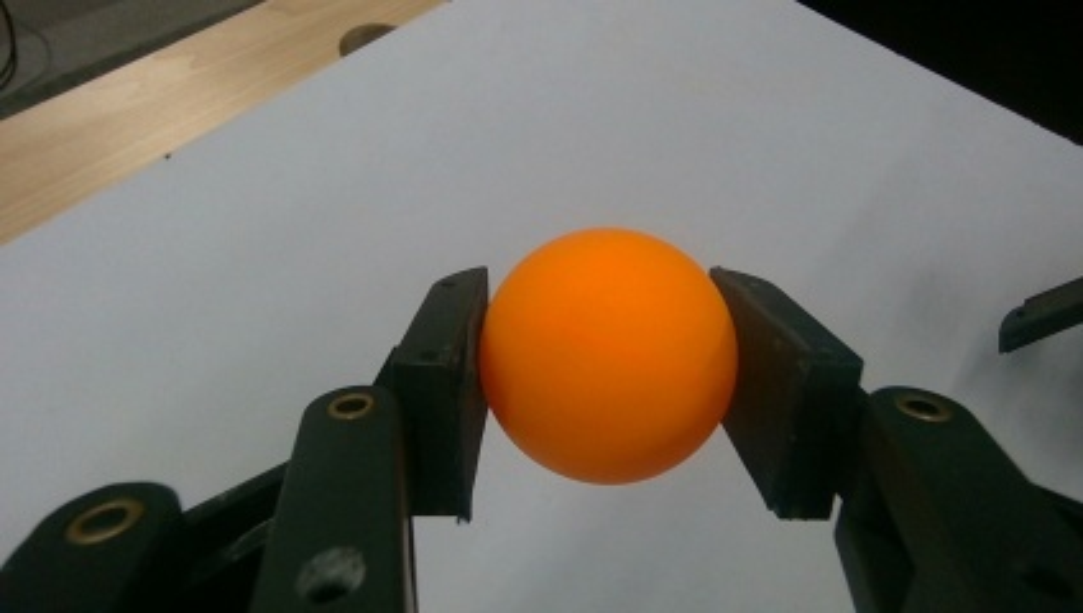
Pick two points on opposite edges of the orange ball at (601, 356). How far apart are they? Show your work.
Real size: about 4.1 cm
Edges: (481, 356), (736, 356)
Apparent size = 736 - 481 = 255 px
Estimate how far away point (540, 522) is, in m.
0.21
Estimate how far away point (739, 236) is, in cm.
29.3
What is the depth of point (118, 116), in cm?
31.5
